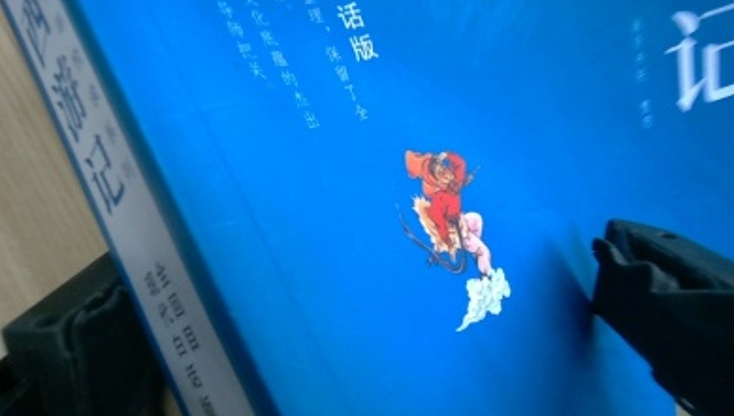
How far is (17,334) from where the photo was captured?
48 millimetres

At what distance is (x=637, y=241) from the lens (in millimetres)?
78

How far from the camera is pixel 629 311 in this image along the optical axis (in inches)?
2.98

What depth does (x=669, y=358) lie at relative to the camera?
0.228 ft

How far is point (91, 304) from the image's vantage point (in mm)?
54

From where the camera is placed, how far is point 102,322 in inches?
2.13

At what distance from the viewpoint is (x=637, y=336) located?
7.5 cm

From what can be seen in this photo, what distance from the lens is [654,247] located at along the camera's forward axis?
0.075m
